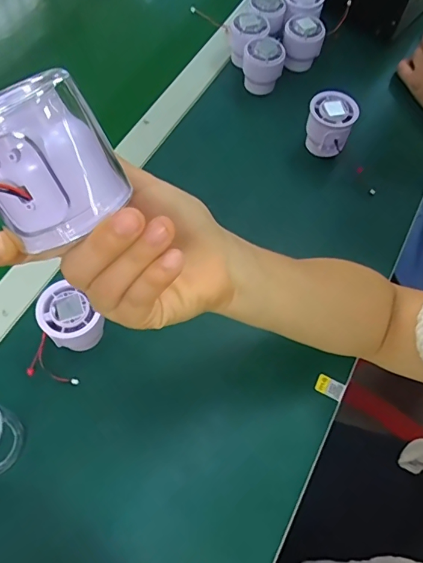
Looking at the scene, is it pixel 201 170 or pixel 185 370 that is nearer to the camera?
pixel 185 370

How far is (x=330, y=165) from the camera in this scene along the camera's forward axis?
1.782 feet

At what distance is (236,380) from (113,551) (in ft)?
0.549

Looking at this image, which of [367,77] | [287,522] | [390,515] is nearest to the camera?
[287,522]

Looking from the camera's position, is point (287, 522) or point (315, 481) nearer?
point (287, 522)

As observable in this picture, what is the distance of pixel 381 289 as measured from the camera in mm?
368

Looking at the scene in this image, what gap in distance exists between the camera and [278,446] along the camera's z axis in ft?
1.270

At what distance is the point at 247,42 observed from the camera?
0.556m

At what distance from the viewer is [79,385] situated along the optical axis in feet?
1.321

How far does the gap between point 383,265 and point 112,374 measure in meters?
0.333

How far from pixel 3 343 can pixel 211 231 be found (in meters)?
0.250

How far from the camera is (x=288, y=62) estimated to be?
0.593 meters

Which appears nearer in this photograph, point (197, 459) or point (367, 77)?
point (197, 459)

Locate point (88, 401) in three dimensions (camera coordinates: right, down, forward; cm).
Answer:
(-10.9, 10.6, 40.1)

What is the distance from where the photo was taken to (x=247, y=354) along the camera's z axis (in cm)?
41.3

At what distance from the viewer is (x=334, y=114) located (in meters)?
0.499

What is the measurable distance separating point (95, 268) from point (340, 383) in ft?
0.984

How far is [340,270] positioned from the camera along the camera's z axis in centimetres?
35.8

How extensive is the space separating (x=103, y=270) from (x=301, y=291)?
0.545 ft

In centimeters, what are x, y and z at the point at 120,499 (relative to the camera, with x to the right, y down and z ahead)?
(-7.6, 18.2, 37.7)

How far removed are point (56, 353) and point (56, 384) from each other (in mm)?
27

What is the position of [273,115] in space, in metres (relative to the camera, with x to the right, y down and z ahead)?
(0.079, -0.211, 0.573)

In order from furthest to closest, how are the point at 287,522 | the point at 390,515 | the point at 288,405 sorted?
the point at 390,515 > the point at 288,405 > the point at 287,522
